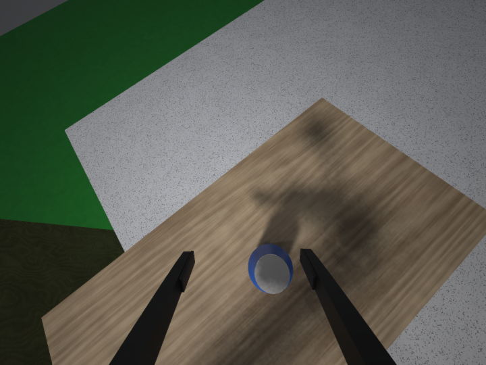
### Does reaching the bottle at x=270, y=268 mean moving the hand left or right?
right

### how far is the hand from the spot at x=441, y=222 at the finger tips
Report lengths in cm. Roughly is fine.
33

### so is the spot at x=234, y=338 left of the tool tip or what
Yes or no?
yes

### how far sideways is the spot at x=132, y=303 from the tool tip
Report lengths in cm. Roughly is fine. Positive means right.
-18

